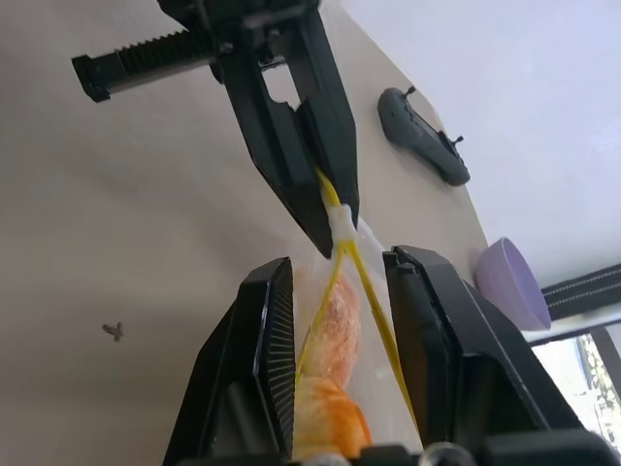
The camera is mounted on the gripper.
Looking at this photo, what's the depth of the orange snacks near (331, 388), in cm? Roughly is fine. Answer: That's 13 centimeters.
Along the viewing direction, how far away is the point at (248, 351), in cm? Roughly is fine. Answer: Its depth is about 6 centimeters.
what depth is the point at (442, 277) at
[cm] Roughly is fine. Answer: The camera is 7 centimeters from the point at (442, 277).
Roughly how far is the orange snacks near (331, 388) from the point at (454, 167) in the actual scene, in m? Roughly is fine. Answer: ~0.46 meters
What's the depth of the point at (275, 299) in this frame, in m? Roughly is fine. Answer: 0.08 meters.
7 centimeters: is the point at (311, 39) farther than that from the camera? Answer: yep
